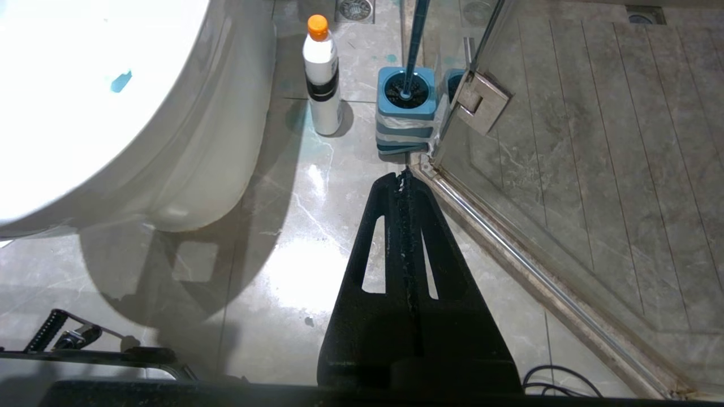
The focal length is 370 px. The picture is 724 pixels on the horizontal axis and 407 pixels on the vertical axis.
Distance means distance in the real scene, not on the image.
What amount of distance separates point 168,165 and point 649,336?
2.466ft

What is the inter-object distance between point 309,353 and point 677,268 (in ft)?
1.822

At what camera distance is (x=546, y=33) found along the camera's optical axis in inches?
13.49

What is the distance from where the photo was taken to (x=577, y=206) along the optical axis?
1.563 feet

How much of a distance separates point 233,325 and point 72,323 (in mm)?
286

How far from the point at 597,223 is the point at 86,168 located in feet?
1.921

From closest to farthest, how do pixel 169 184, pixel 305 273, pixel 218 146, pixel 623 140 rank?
pixel 623 140, pixel 169 184, pixel 218 146, pixel 305 273

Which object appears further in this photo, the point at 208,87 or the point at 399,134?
the point at 399,134

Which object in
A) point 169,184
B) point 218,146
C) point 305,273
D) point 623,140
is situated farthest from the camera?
point 305,273

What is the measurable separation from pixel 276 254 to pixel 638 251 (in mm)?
576

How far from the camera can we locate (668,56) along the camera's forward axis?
0.944 ft

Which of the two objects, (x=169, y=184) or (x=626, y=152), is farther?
(x=169, y=184)

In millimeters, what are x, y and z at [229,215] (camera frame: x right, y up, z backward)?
(-249, -22, -719)

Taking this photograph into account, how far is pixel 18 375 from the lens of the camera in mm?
399

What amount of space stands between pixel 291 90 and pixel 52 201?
58.6 centimetres

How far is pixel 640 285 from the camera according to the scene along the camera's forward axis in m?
0.494

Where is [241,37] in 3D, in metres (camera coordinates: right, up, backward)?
(-0.158, 0.233, -0.503)

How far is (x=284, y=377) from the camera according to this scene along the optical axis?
0.620m

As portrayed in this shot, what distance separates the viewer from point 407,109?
23.79 inches

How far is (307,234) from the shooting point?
2.329 ft

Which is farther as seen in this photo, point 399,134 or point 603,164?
point 399,134

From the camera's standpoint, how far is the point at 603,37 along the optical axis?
12.21 inches

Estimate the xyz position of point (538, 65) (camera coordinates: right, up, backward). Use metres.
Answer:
(0.194, 0.146, -0.372)
